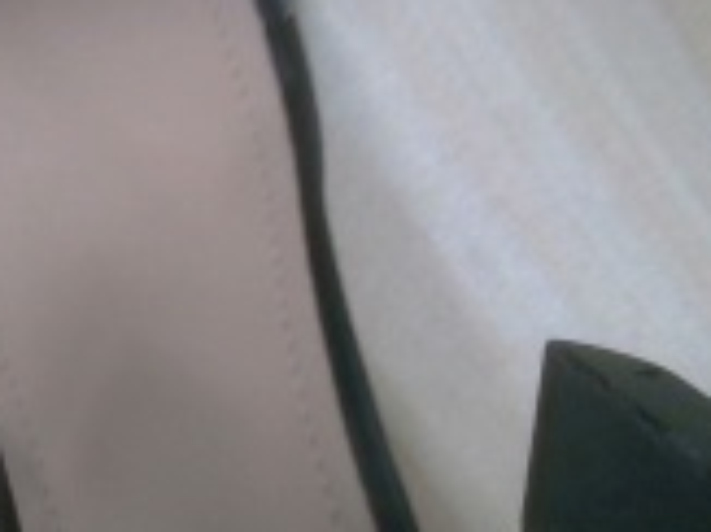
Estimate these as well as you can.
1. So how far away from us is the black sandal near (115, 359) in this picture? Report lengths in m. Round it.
0.14 m.
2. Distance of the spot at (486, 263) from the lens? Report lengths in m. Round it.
0.16 m.
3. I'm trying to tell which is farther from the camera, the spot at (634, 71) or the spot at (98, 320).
The spot at (634, 71).
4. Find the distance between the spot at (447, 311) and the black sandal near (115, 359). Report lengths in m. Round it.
0.05 m.
